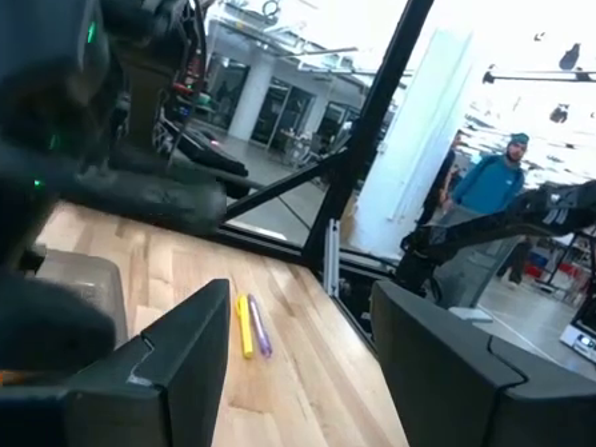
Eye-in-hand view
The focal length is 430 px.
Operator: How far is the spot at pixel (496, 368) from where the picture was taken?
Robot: That's 6.6 centimetres.
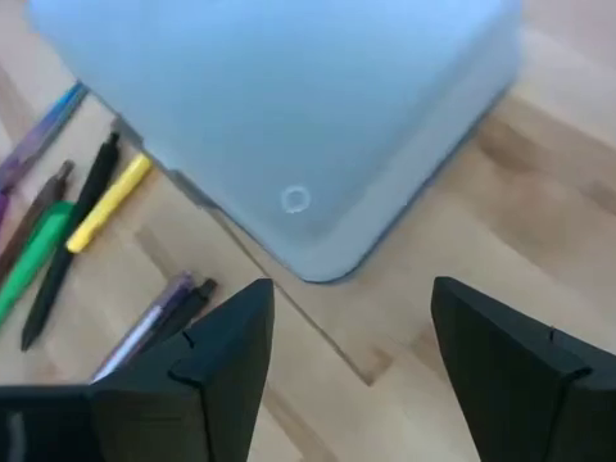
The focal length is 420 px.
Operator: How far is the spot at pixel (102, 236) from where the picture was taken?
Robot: That's 25.8 centimetres.
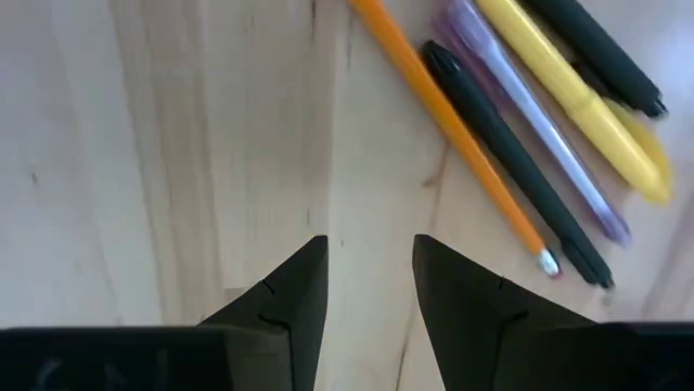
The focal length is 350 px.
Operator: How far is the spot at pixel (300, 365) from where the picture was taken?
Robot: That's 6.4 centimetres.
